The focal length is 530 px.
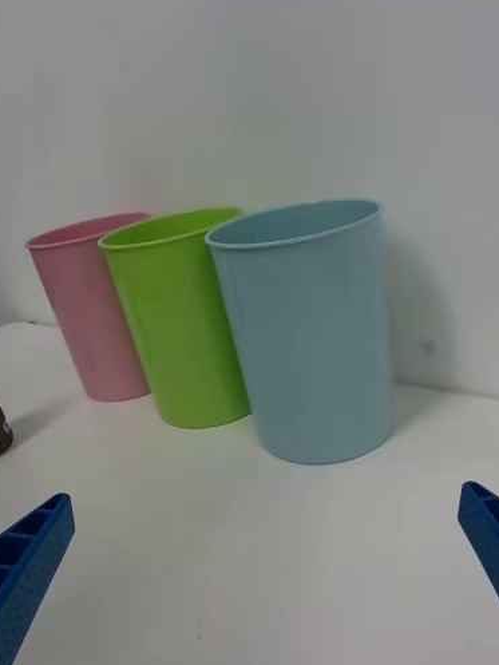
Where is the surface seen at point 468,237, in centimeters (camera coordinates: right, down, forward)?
(20.8, -9.0, 49.6)

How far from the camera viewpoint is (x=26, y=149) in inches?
34.50

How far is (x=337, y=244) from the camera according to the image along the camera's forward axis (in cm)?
41.4

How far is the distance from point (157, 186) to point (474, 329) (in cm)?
44.0

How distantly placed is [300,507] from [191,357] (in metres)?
0.204

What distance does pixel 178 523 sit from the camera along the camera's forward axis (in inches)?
18.26

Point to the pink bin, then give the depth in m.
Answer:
(87,309), 0.659 m

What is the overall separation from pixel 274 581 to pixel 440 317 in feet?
1.048

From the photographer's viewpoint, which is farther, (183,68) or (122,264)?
(183,68)

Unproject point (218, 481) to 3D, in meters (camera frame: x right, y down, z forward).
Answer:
(-0.030, 0.146, 0.511)

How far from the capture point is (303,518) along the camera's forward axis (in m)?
0.440

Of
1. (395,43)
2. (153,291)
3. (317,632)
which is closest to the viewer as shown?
(317,632)

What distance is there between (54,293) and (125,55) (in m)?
0.309

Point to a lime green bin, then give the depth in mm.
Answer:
(179,319), 554 mm

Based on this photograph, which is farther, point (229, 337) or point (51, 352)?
point (51, 352)

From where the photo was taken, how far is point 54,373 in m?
0.849

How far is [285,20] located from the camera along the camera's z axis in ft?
1.713

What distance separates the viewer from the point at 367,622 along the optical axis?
1.109 ft

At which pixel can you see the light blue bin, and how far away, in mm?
(313, 332), 444 mm

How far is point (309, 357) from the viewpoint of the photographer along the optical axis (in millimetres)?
457
